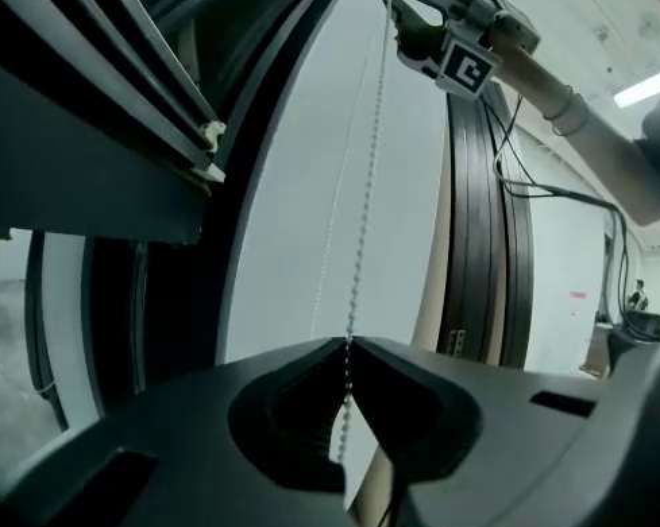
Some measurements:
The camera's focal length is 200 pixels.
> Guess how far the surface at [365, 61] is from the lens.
About 23.4 cm from the camera.
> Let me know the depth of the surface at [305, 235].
It's about 24.7 cm away.
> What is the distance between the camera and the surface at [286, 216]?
Estimated at 24.3 cm.
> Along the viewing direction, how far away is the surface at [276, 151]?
Its depth is about 23.6 cm.
